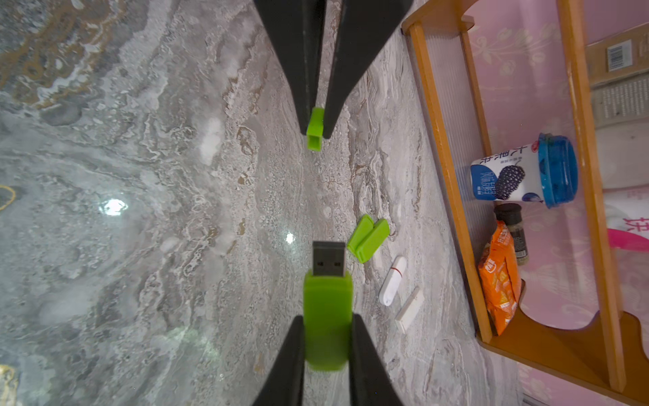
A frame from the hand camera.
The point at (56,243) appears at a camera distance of 12 centimeters.
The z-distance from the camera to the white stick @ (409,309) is 28 centimeters.
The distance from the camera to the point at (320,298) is 9 centimeters.
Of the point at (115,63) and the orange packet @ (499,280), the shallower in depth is the point at (115,63).
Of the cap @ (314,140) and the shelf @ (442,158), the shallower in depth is the cap.
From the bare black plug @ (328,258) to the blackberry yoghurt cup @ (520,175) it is 37 centimeters.
